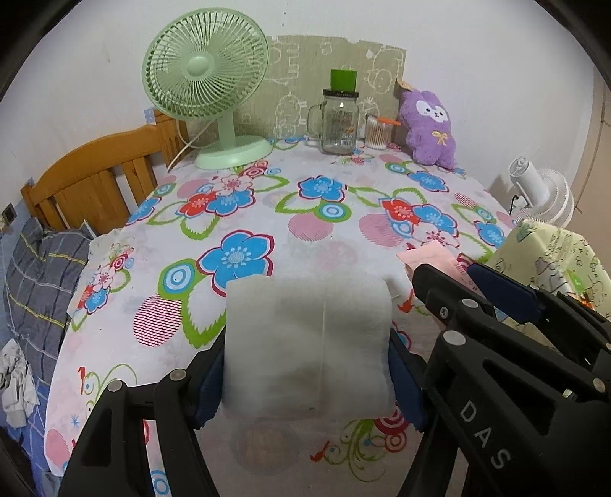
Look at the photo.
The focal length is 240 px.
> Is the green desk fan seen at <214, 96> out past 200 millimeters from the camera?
Yes.
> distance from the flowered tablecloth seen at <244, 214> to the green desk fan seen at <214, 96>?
216 millimeters.
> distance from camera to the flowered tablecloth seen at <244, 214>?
299 millimeters.
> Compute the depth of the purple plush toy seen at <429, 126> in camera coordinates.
411 millimeters.
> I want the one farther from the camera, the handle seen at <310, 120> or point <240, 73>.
The handle seen at <310, 120>.
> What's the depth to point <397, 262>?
240 millimeters.
